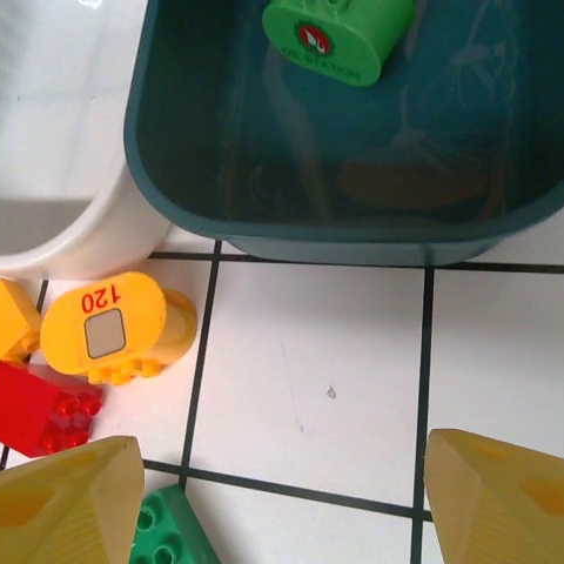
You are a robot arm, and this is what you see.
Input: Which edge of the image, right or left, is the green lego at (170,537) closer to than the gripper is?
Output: left
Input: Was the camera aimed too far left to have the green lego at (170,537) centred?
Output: no
